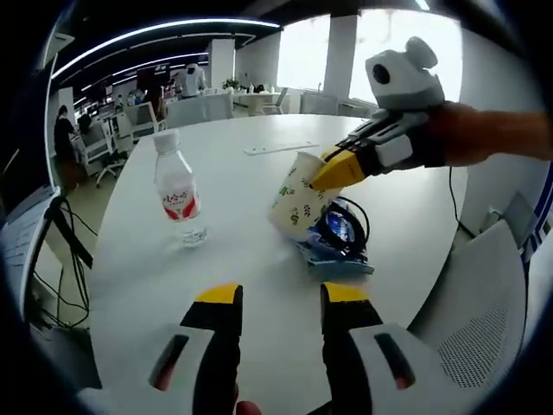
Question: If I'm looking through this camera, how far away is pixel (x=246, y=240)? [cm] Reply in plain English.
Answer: The range from the camera to pixel (x=246, y=240) is 28.0 cm.

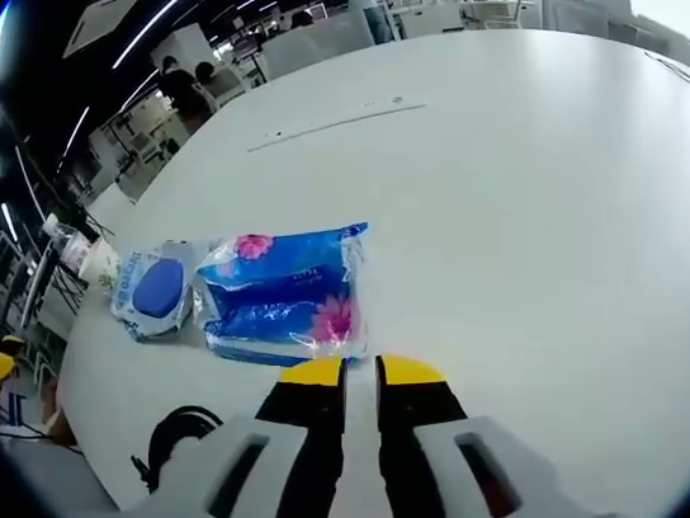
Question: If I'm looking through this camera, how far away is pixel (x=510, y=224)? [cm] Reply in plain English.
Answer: The range from the camera to pixel (x=510, y=224) is 17.4 cm.

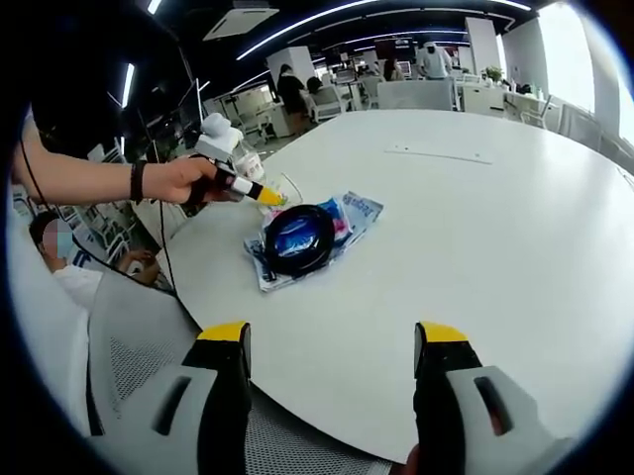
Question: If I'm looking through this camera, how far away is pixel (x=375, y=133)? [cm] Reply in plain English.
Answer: The range from the camera to pixel (x=375, y=133) is 66.3 cm.

